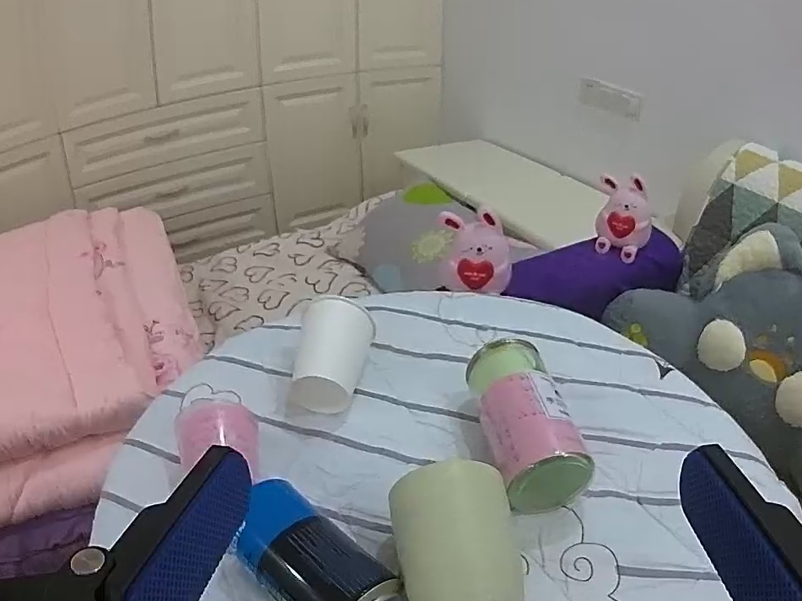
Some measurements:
The side of the image the grey plush toy must move toward to reach the small pink cup located at (212, 421) is the left.
Along the camera's depth axis, the grey plush toy relative to the small pink cup located at (212, 421) is farther.
the on-screen vertical direction for getting the white paper cup located at (339, 329) to the small pink cup located at (212, 421) is down
toward the white paper cup located at (339, 329), the camera-relative depth direction for the grey plush toy: closer
